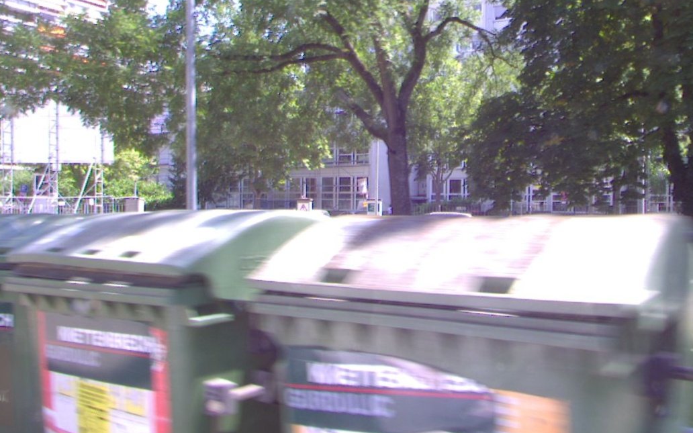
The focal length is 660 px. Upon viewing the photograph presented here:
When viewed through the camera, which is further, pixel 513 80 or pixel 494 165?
pixel 513 80

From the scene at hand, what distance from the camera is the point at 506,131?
1705 cm

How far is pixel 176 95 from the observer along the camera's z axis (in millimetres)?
12565

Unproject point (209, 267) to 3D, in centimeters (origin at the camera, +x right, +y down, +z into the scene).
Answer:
(-48, 17, 240)

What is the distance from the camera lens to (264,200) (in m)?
60.5

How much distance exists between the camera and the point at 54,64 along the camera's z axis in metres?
11.2

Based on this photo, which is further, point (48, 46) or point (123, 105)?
point (123, 105)

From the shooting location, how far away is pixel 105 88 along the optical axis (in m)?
11.5

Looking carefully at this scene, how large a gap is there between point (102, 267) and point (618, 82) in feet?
53.0

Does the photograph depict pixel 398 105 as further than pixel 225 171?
No

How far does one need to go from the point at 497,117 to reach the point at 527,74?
1.71 m

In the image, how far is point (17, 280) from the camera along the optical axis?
9.97 ft

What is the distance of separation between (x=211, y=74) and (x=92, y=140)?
19846 millimetres

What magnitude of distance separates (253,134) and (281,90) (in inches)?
163

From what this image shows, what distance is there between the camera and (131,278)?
2.52 metres

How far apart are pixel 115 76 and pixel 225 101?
4827mm

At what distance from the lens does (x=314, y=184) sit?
58.2 m

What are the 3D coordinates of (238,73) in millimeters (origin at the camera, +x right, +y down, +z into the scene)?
(-2508, -3244, 15820)

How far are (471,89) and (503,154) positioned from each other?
290cm

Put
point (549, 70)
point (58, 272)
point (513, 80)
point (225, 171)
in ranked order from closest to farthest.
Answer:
point (58, 272) < point (549, 70) < point (513, 80) < point (225, 171)

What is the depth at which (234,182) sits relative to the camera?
5560 cm

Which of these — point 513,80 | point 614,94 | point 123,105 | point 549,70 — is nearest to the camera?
point 123,105

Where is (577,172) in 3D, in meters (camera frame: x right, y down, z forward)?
(5.53, -1.01, 15.25)
